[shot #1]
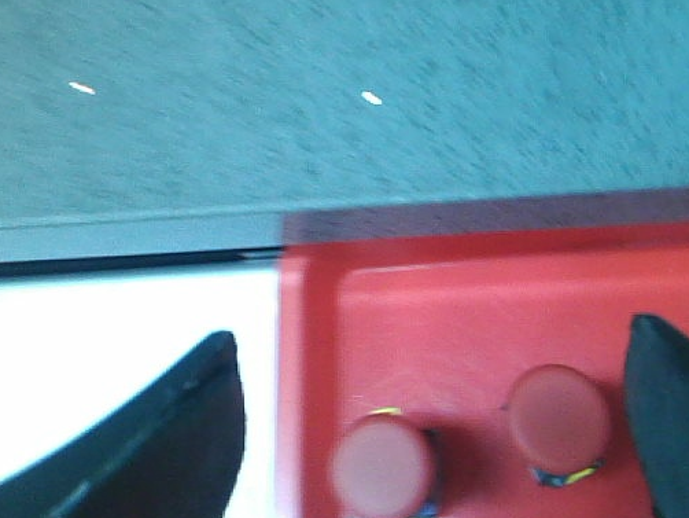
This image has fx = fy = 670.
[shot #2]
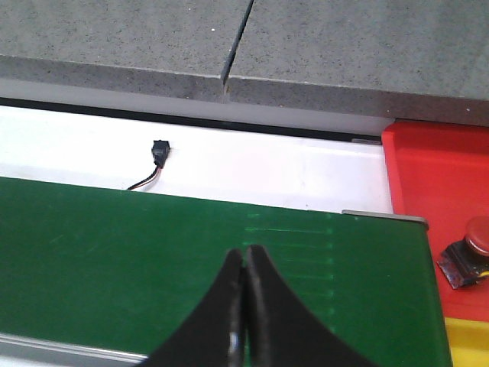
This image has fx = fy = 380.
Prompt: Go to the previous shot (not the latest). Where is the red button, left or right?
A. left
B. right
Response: B

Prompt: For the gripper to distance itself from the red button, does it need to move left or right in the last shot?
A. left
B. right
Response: A

